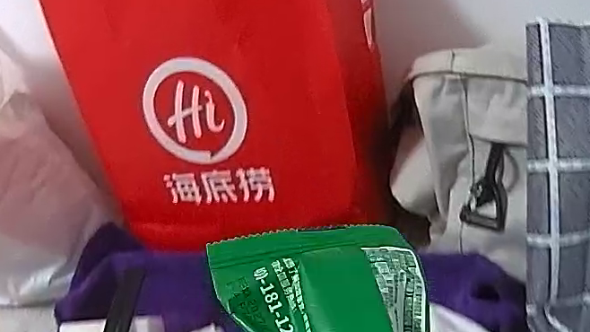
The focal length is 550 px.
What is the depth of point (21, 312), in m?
0.466
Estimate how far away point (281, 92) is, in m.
0.361
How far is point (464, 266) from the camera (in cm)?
38.8
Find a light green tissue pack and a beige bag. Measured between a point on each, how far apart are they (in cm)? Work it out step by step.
Light green tissue pack: at (337, 308), depth: about 12.5 cm
Beige bag: at (456, 174), depth: about 39.8 cm
Difference across the image: about 10.1 cm
Depth difference = 39.8 - 12.5 = 27.3 cm
Total distance = sqrt(difference across the image^2 + depth difference^2) = sqrt(10.1^2 + 27.3^2) = 29.1 cm
